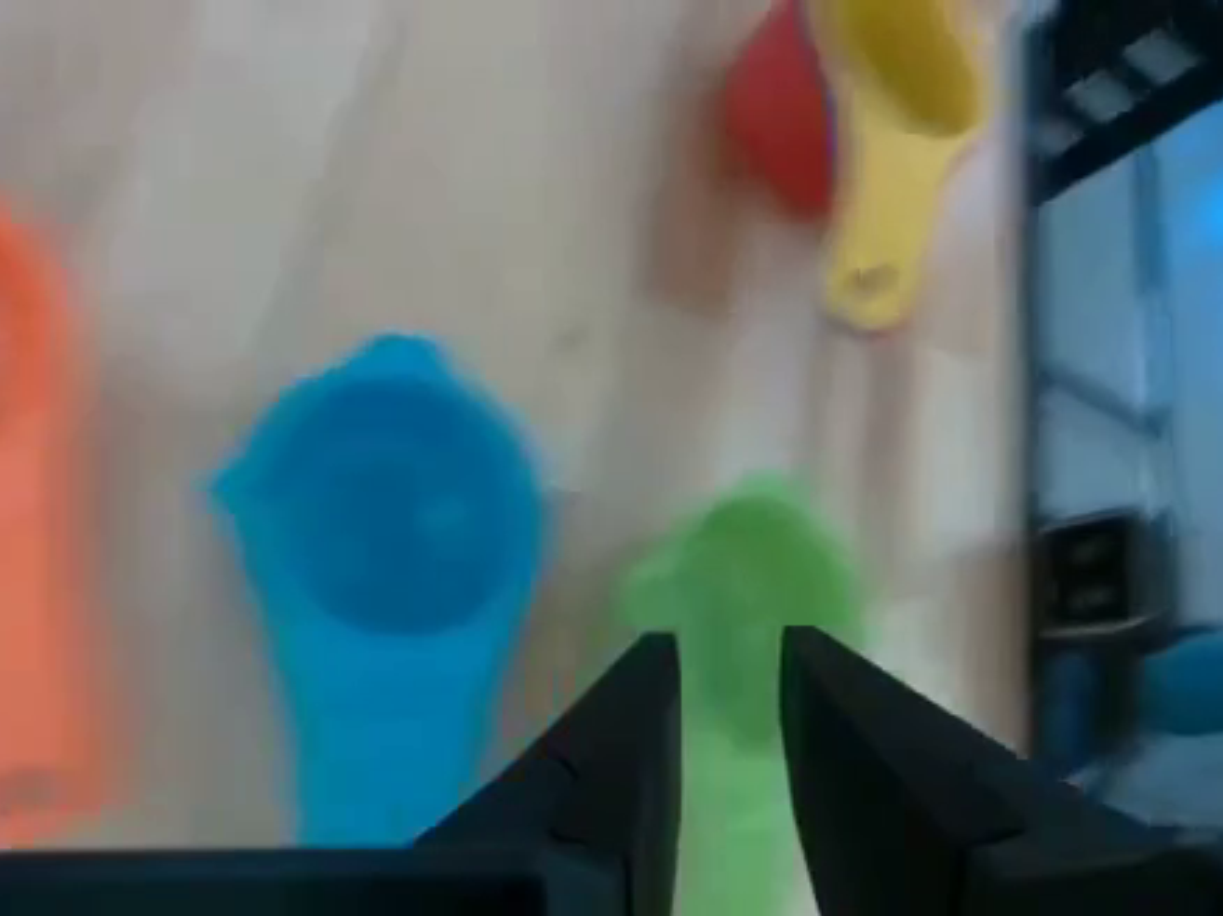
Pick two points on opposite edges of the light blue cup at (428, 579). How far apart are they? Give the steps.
True span ~ 5.9 cm
Edges: (266, 621), (539, 551)
Apparent span = sqrt((539 - 266)**2 + (621 - 551)**2) = 282 px
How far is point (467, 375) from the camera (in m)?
0.249
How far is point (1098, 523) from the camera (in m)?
0.323
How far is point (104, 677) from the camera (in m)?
0.189
